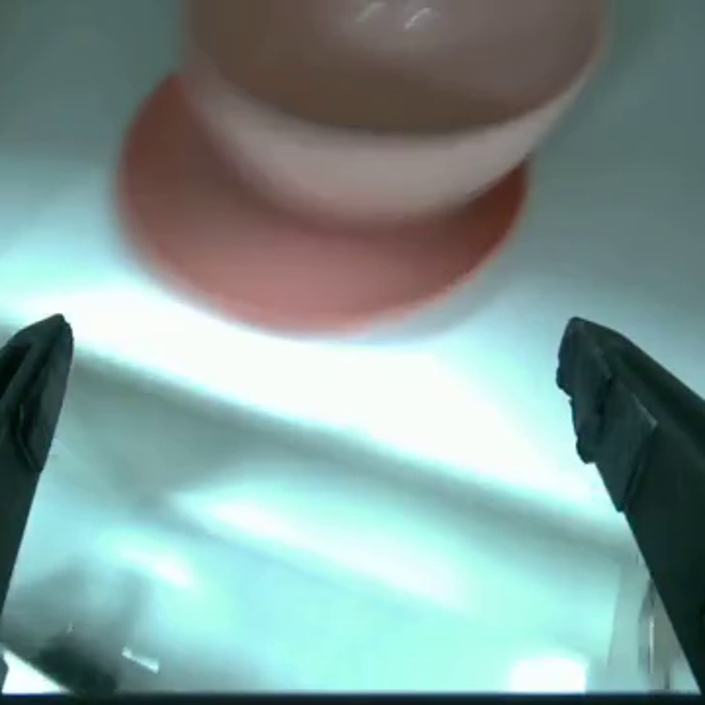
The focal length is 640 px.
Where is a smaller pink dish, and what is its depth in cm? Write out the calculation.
Location: (298, 275)
Edges: (118, 177), (477, 269)
Apparent span = √((477 − 118)² + (269 − 177)²) = 371 px
Physical span ≈ 14.3 cm
Depth = focal length × physical span / apparent span = 640 × 14.3 / 371 = 24.7 cm
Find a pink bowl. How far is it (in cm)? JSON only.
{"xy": [376, 104], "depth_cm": 26.6}
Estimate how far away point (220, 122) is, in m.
0.211
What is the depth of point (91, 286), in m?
0.255
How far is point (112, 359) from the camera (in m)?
0.246
